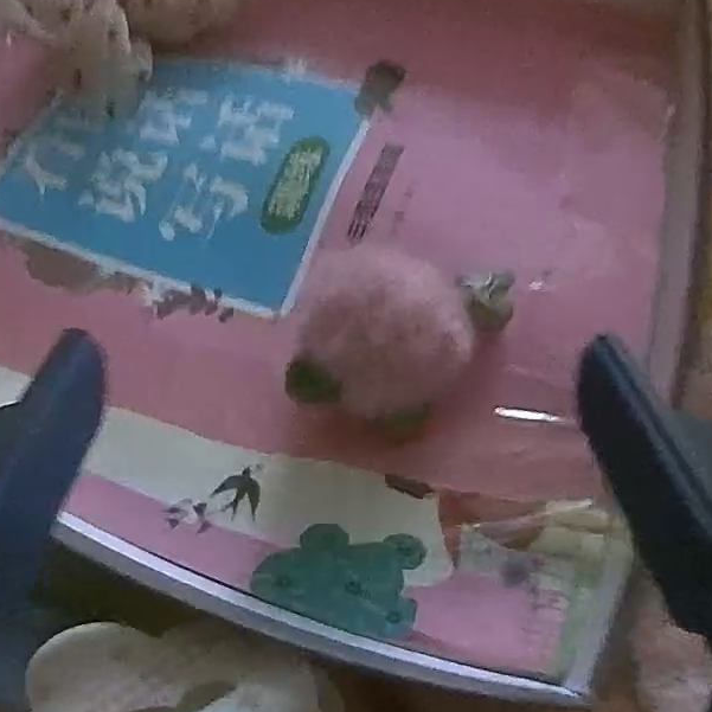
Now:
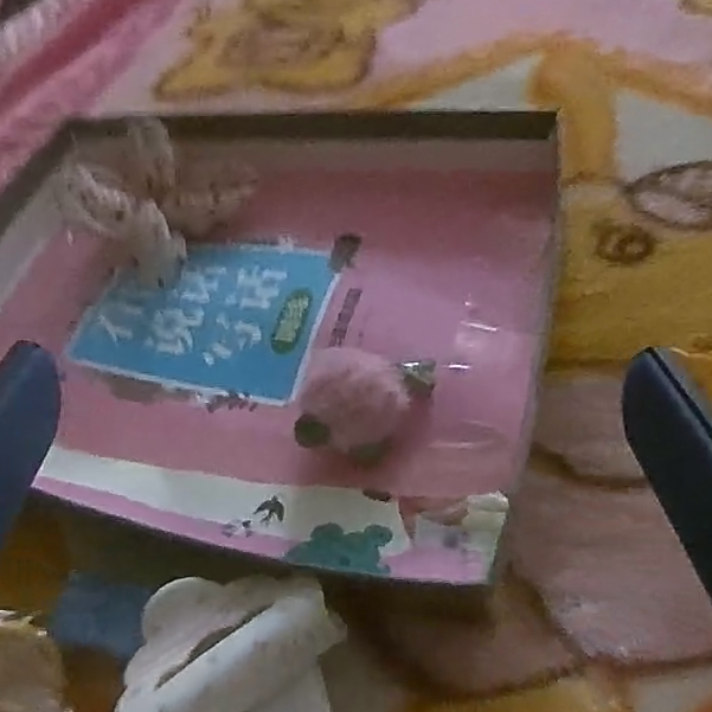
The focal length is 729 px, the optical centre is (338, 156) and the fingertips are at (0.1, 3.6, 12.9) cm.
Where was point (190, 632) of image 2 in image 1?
[100, 703]
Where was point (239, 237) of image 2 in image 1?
[230, 52]
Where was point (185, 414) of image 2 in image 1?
[126, 315]
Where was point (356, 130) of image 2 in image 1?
out of view
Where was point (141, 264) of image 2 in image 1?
[87, 82]
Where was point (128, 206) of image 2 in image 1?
[79, 2]
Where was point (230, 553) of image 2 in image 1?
[168, 597]
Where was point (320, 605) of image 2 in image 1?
[306, 695]
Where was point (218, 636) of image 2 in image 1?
out of view
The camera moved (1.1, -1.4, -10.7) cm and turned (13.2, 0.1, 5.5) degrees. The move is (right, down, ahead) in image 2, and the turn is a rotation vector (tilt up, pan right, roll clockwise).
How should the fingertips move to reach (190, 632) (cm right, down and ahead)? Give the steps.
Same point in image 1: (100, 703)
Lens distortion: too large to triangulate
Depth by eye ≈ 18.5 cm
Right of the camera ≈ -4.6 cm
Down from the camera ≈ 14.6 cm
From the fingertips = (right, down, depth) - fingertips = (-4.6, 14.6, 18.5) - (0.1, 3.6, 12.9) = (-4.7, 11.0, 5.6) cm
If I closed now, would that point be between the fingertips? no
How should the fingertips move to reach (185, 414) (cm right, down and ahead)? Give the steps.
Same point in image 1: (126, 315)
Lens distortion: too large to triangulate
Depth by eye ≈ 28.8 cm
Right of the camera ≈ -6.4 cm
Down from the camera ≈ 10.8 cm
From the fingertips = (right, down, depth) - fingertips = (-6.4, 10.8, 28.8) - (0.1, 3.6, 12.9) = (-6.5, 7.2, 15.9) cm
If I closed now, would that point be between the fingertips? no
